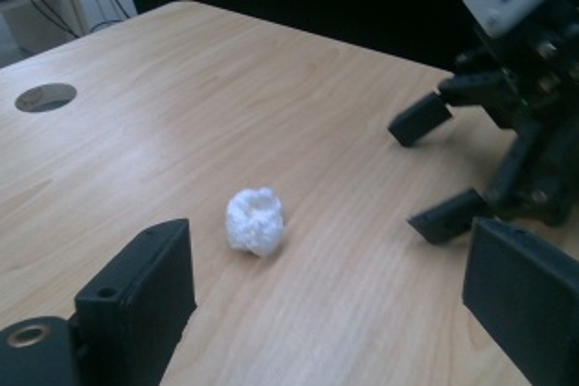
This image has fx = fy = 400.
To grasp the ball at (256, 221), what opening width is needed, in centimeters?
3.2 cm.

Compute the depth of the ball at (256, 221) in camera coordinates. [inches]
8.4 in.

